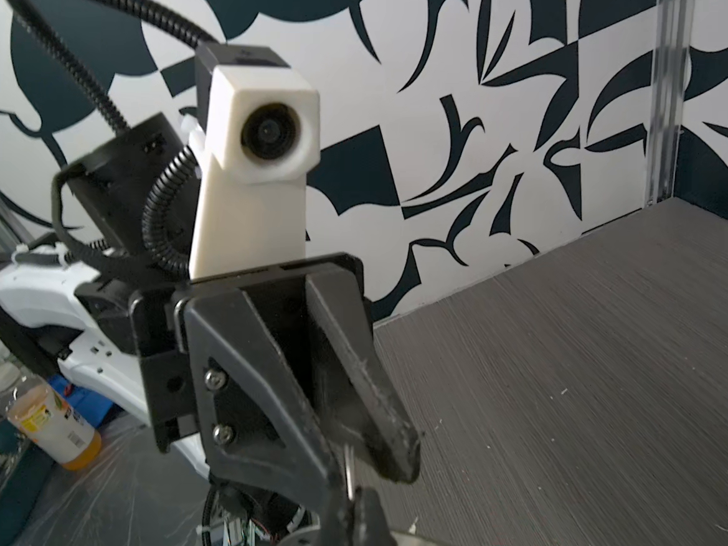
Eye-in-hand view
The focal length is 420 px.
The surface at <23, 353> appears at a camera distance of 0.410 metres.
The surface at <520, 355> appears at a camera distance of 0.601 metres.
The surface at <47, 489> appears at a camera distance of 0.674 metres.
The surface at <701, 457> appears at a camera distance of 0.440 metres.
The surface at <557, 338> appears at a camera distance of 0.604 metres.
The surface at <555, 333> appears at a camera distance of 0.612 metres.
